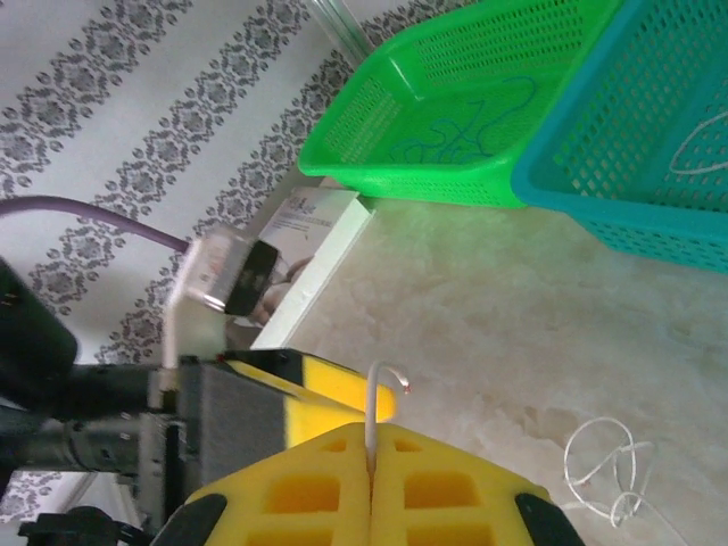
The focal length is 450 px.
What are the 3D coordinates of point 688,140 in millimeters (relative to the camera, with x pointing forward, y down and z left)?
(366, -114, -269)

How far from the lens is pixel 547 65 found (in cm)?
52.1

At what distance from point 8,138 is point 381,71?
49.6 centimetres

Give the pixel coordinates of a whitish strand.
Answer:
(372,403)

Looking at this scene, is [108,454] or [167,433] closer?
[167,433]

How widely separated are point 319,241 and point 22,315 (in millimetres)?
396

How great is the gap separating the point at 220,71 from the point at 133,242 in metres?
0.293

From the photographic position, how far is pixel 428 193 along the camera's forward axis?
504 millimetres

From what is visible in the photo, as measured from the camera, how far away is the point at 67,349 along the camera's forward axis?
21.4 centimetres

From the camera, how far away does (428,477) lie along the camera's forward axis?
0.071 m

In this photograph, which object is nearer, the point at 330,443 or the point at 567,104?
the point at 330,443

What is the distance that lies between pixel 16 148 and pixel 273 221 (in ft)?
1.095

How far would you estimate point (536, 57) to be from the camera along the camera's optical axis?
0.524 meters

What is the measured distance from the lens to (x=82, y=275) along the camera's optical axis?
627 mm

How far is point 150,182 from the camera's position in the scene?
0.657 metres

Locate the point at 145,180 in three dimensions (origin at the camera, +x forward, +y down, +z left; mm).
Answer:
(652, -143, 321)

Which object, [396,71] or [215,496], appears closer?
[215,496]

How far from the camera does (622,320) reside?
325 mm
